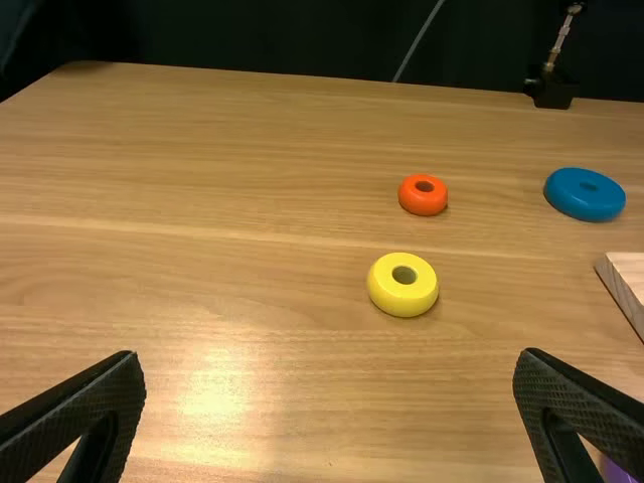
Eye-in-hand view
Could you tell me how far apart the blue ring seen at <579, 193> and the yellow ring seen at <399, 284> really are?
8.4 inches
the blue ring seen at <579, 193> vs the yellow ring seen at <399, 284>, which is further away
the blue ring
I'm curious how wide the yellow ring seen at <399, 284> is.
1.8 inches
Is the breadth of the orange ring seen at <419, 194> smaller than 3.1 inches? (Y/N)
Y
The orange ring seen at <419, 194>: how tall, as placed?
0.8 inches
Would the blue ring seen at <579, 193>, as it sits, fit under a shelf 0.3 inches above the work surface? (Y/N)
N
